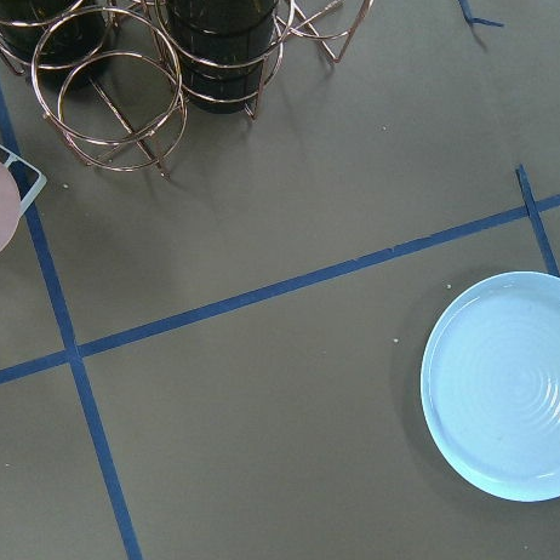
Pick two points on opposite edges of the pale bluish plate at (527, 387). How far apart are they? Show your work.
Real span ≈ 18.5 cm
Opposite edges: (515, 273), (536, 499)
Span in the image = √((536 − 515)² + (499 − 273)²) = 227 px
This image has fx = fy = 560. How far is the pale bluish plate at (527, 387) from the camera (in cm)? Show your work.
Depth = focal length × real span ÷ span in the image = 560 × 18.5 ÷ 227 = 45.6 cm
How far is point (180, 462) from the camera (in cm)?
42.9
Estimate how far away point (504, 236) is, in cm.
48.4
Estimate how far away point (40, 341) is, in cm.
42.3
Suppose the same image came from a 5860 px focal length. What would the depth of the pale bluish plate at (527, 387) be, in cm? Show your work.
Depth = focal length × real span ÷ span in the image = 5860 × 18.5 ÷ 227 = 477.6 cm
